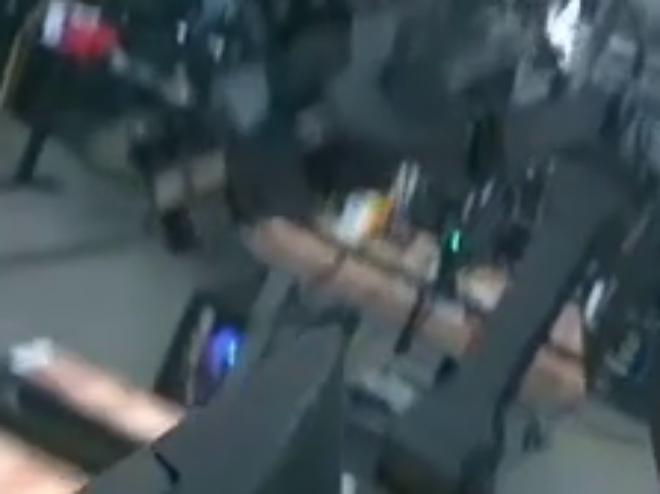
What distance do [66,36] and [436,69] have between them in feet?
14.21

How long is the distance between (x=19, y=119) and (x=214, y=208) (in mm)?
4849

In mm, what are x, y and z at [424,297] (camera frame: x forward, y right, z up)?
(1957, 196, -100)

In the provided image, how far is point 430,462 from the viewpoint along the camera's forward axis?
0.70m

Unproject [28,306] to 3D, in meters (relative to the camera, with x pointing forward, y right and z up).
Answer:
(3.431, -1.030, -0.198)

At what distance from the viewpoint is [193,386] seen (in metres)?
2.61

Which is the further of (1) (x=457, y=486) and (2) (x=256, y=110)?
(1) (x=457, y=486)

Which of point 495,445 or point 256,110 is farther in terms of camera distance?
point 495,445

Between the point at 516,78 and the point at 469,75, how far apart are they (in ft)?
0.08

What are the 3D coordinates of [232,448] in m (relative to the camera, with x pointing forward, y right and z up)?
(0.075, -0.007, -0.015)

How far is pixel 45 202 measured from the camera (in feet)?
15.31

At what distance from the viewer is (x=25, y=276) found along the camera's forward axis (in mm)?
3654

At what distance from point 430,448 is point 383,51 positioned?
16.20 inches

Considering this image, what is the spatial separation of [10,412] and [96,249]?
356.9cm

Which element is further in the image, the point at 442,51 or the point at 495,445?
the point at 495,445

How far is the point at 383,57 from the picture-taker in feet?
1.17

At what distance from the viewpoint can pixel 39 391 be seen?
2.779 ft

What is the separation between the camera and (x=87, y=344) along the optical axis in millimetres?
3337

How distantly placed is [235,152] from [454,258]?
74.06 inches

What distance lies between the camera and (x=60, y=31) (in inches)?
174.25

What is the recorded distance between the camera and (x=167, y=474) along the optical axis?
7.2 cm
